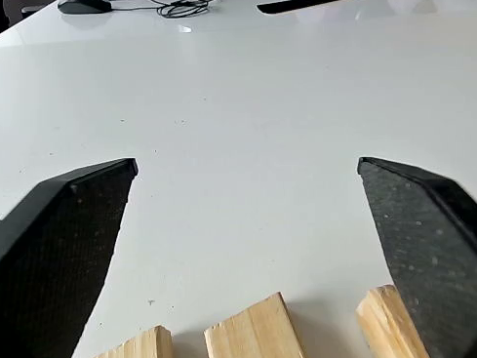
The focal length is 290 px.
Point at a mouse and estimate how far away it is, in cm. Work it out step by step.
Location: (84, 2)
Endpoints: (58, 3), (110, 3)
Apparent size = 110 − 58 = 52 px
Physical size ≈ 10.4 cm
Distance from the camera = focal length × physical size ÷ apparent size = 290 × 10.4 ÷ 52 = 58.0 cm
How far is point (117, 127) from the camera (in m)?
0.269
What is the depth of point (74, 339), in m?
0.067
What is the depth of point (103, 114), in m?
0.287
